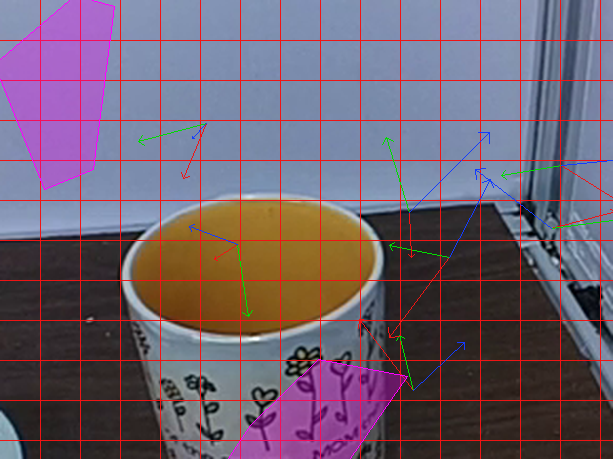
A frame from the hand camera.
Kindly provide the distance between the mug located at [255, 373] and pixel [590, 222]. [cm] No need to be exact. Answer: 35 centimeters
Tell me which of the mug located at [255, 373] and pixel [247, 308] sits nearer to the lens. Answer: the mug located at [255, 373]
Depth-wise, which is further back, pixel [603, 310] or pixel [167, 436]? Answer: pixel [603, 310]
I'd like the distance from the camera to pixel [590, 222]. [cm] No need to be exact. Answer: 48 centimeters
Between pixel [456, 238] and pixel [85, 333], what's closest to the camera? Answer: pixel [85, 333]
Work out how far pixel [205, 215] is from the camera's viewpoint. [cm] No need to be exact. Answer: 27 centimeters
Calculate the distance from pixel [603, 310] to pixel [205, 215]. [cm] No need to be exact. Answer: 30 centimeters
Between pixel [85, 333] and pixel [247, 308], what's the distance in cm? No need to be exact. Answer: 16 centimeters
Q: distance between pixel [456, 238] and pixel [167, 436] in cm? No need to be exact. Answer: 27 centimeters
